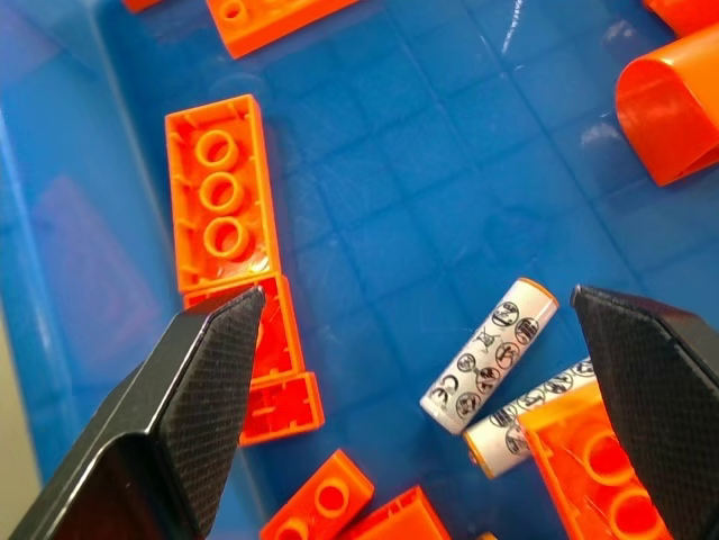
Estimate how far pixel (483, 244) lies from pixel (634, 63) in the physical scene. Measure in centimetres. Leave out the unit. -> 6.6
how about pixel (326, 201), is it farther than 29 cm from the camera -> no
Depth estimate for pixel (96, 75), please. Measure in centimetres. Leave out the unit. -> 16.2
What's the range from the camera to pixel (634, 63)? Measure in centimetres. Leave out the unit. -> 12.5
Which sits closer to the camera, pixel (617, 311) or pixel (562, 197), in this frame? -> pixel (617, 311)
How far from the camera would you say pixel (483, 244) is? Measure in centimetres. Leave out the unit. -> 13.9
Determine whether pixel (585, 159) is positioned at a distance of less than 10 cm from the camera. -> no
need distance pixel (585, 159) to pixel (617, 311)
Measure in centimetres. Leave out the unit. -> 7.5
